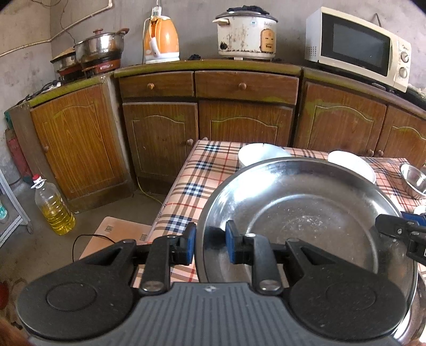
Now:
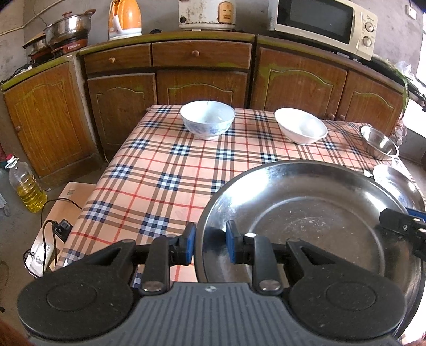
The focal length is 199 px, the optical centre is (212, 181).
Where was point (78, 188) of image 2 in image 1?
[117, 225]
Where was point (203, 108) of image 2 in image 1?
[259, 150]
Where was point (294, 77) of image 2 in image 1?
[338, 114]
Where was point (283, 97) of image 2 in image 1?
[327, 133]
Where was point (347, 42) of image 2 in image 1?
[385, 75]
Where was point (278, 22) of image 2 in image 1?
[322, 54]
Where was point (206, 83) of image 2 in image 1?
[250, 117]
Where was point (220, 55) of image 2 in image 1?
[267, 88]
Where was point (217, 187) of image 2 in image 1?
hidden
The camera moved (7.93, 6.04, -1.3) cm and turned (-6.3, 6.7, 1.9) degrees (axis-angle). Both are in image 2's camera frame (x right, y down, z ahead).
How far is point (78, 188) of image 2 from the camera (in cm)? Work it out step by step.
Same point in image 1: (117, 225)
Lens distortion: too large to triangulate
Depth by eye ≈ 51.9 cm
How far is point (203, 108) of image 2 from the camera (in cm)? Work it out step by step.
Same point in image 1: (259, 150)
Lens distortion: too large to triangulate
Depth by eye ≈ 50.1 cm
